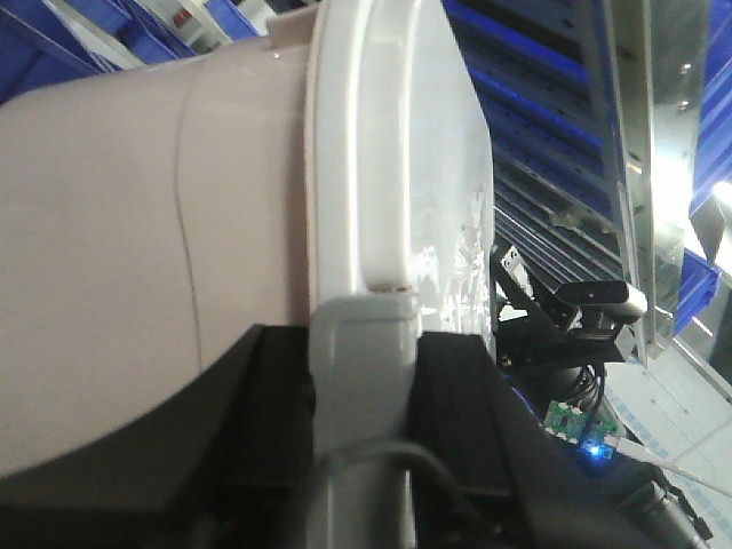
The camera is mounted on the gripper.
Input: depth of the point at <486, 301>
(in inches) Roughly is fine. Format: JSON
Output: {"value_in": 12}
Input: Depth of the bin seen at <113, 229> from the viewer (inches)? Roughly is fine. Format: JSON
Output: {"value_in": 6}
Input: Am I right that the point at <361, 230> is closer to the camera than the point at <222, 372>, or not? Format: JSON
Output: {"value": false}
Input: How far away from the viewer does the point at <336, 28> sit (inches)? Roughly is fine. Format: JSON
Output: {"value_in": 5}
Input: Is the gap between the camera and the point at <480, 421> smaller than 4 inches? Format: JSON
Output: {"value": true}
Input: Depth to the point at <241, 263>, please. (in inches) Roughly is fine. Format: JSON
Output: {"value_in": 5}
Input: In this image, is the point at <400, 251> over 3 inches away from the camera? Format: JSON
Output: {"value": true}
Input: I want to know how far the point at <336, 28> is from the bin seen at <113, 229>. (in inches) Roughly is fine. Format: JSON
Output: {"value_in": 3}
